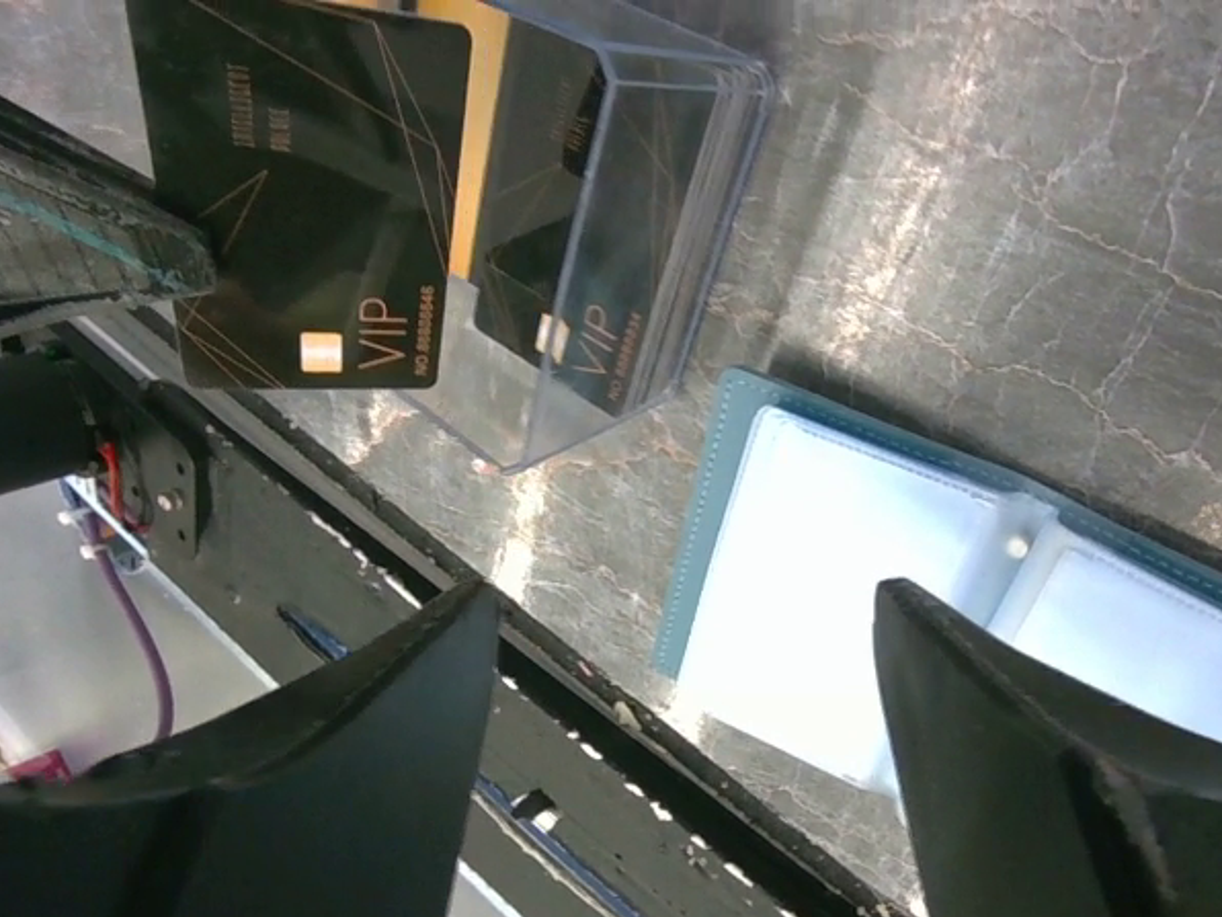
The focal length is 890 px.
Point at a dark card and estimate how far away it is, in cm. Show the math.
Pixel: (302, 93)
Edges: (158, 194), (454, 194)
Span in the image = 454 - 158 = 296 px
True span ~ 5.3 cm
Distance from the camera = focal length * true span / span in the image = 890 * 5.3 / 296 = 15.9 cm
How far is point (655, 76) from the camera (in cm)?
16.6
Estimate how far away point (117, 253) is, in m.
0.159
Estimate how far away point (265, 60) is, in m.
0.152
